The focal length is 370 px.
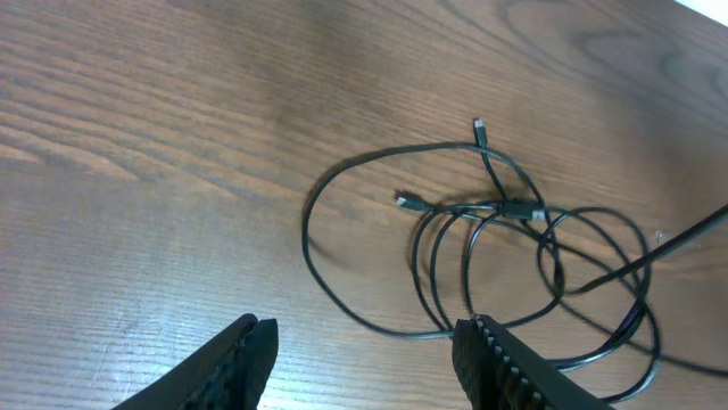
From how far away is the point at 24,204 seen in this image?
25.6 cm

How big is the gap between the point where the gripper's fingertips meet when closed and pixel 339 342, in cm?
24.1

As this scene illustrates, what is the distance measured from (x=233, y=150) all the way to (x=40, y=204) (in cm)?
13.7

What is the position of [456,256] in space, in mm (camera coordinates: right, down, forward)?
(87, 50, 359)

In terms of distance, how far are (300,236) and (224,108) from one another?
121 mm

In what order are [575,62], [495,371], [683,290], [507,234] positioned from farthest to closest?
[683,290]
[575,62]
[507,234]
[495,371]

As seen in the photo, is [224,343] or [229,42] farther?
[229,42]

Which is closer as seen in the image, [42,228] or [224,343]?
[224,343]

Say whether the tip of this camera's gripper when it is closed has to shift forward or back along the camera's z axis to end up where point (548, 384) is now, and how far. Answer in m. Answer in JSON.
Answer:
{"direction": "back", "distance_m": 0.033}

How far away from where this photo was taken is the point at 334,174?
12.81 inches

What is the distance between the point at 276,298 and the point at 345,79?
0.20 meters

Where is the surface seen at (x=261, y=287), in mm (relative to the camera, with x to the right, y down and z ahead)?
(-87, 67, 302)

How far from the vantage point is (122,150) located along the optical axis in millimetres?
276

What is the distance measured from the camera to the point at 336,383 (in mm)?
317

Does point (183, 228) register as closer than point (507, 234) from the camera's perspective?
Yes

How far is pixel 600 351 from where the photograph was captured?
1.323 ft

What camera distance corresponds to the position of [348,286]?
12.79 inches

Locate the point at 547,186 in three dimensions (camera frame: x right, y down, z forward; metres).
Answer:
(0.195, -0.021, 0.397)

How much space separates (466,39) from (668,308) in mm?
401

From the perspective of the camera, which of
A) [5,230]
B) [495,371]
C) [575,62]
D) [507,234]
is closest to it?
[495,371]

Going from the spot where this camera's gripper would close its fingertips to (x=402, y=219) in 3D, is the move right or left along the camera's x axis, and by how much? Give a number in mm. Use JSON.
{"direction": "right", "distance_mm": 33}

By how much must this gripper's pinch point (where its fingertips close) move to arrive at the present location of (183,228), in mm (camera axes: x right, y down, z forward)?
(-142, -16, 191)

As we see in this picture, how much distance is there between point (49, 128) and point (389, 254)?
0.913 feet

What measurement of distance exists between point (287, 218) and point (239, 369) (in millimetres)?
250

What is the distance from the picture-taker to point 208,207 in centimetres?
29.2

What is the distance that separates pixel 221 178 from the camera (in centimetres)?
29.6

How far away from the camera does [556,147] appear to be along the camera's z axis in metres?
0.40
